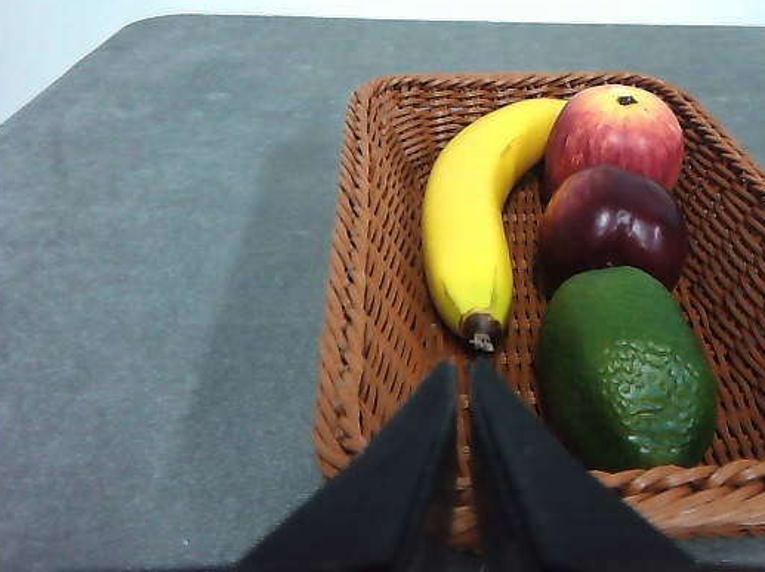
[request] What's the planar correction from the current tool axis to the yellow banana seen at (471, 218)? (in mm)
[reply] The alignment correction needed for the yellow banana seen at (471, 218) in the tool frame is 2 millimeters to the right and 31 millimeters down.
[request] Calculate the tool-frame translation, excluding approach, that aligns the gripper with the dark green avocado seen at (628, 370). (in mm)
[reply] In the end effector's frame, pointing the fingers straight at the dark green avocado seen at (628, 370) calls for a shift of 50 millimeters to the right and 47 millimeters down.
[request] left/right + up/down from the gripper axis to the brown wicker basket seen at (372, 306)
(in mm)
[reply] To center the brown wicker basket seen at (372, 306) on the tool axis, the gripper moves 33 millimeters to the left and 40 millimeters down.
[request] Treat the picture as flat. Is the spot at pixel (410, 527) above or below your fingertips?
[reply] In the picture, the spot at pixel (410, 527) is below the fingertips.
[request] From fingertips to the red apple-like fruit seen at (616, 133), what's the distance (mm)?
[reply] approx 222 millimeters
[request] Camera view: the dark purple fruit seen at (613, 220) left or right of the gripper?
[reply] It's right for the dark purple fruit seen at (613, 220).
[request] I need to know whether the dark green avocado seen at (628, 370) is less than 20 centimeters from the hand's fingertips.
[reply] Yep
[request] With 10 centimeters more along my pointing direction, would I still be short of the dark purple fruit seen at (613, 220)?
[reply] Yep
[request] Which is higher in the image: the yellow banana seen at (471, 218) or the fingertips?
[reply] In the image, the yellow banana seen at (471, 218) appears higher than the fingertips.
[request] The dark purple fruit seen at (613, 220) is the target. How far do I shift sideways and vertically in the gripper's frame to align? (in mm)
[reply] The in-plane displacement from the gripper axis to the dark purple fruit seen at (613, 220) amounts to 60 millimeters to the right and 26 millimeters down.
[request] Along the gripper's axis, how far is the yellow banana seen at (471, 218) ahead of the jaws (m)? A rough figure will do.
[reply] Around 0.17 meters forward.
